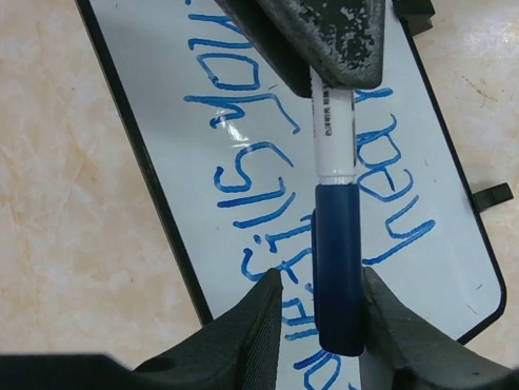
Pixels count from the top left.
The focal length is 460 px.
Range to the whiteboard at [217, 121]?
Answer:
237 mm.
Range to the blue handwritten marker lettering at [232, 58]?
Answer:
248 mm.
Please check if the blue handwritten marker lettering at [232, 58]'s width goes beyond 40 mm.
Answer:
No.
